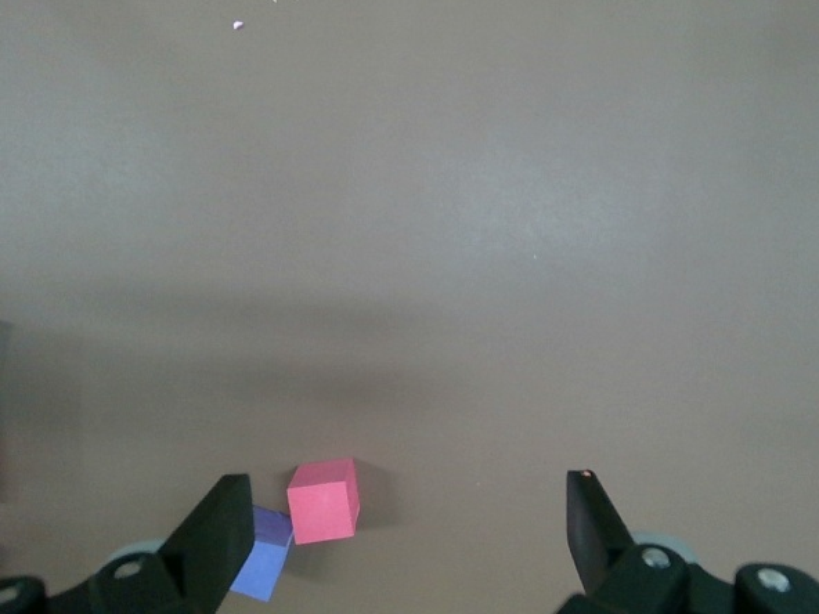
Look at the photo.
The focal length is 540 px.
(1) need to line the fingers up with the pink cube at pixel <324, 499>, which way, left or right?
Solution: Left.
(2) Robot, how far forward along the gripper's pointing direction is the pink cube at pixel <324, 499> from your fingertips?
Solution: 34.5 centimeters.
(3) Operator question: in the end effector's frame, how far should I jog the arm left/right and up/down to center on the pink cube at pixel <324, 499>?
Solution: 10.6 centimeters left and 19.5 centimeters down.
